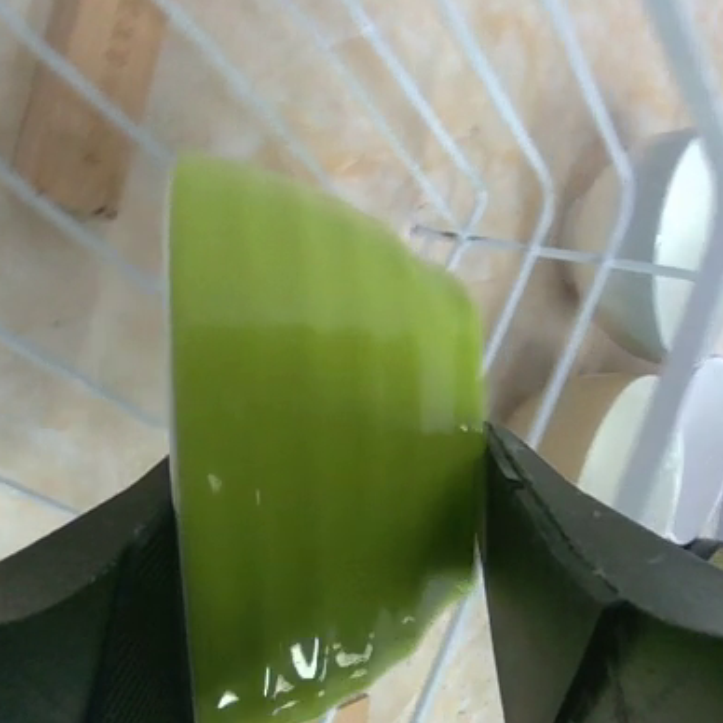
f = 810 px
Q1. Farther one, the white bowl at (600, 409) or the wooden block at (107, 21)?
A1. the white bowl

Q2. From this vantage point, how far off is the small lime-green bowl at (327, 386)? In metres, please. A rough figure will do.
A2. approximately 0.11 metres

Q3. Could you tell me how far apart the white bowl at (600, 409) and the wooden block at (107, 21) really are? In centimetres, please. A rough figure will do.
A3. approximately 24 centimetres

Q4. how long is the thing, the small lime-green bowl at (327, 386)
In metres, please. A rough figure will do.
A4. approximately 0.08 metres

